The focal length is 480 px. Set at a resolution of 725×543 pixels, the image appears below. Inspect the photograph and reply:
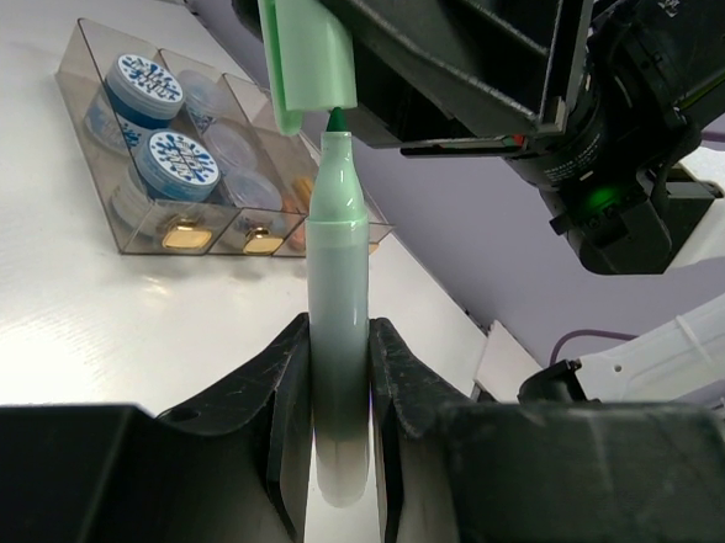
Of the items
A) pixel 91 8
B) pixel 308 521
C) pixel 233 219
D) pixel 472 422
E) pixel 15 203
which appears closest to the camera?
pixel 472 422

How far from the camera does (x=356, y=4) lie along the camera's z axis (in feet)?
0.34

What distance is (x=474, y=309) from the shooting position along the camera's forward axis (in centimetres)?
78.6

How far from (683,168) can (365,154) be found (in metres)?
0.54

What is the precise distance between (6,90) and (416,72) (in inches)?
16.80

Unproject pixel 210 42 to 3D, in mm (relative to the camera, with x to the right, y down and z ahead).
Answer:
(-226, -340, 711)

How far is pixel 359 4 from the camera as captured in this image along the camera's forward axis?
103mm

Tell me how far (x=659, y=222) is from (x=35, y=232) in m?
0.39

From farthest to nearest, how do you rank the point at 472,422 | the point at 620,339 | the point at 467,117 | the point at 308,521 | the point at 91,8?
the point at 620,339 → the point at 91,8 → the point at 467,117 → the point at 308,521 → the point at 472,422

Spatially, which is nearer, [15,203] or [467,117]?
[467,117]

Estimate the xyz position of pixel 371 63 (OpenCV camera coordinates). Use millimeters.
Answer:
(3, -67, 154)

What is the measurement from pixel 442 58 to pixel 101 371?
28.9cm

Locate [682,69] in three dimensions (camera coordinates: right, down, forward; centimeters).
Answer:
(13.9, -8.8, 20.7)

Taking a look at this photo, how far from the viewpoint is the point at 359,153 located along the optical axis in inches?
30.12

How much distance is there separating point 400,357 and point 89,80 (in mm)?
428

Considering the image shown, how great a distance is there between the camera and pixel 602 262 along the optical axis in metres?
0.27

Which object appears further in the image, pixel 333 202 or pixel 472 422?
pixel 333 202

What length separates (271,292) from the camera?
1.526 feet

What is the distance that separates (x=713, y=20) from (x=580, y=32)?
0.275 feet

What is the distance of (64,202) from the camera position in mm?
369

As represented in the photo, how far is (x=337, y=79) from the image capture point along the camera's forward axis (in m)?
0.11

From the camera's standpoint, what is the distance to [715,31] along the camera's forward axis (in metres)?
0.20

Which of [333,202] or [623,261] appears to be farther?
[623,261]
